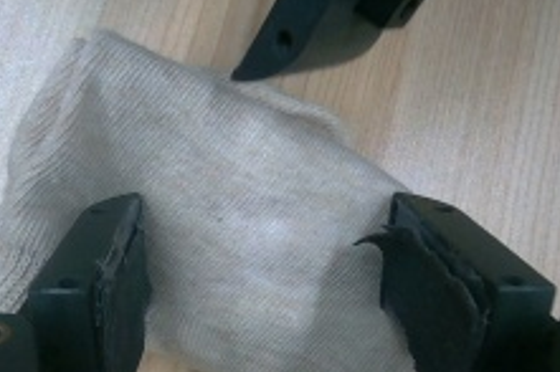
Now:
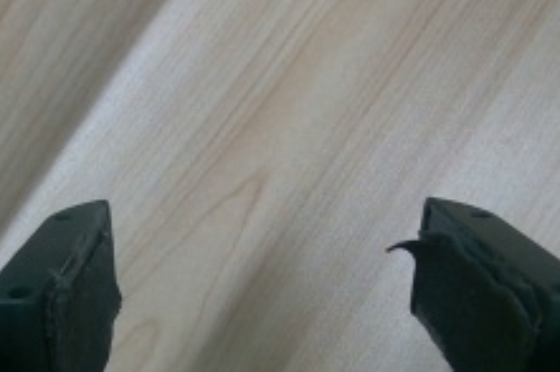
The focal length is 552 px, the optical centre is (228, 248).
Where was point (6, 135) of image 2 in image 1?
out of view
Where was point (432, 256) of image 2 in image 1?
on the gripper
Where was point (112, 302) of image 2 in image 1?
on the gripper
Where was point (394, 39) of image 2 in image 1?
out of view
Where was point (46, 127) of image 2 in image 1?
out of view
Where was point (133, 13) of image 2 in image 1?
out of view
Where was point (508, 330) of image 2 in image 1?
on the gripper
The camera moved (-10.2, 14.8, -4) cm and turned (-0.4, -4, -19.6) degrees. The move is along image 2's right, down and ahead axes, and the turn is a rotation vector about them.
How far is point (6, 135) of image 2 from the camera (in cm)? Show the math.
Match in image 1: out of view, so can't triangulate
Depth by eye ≈ 15.2 cm
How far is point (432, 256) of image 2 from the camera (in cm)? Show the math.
Match in image 1: it moves with the camera, so can't triangulate
Depth by eye ≈ 10.0 cm
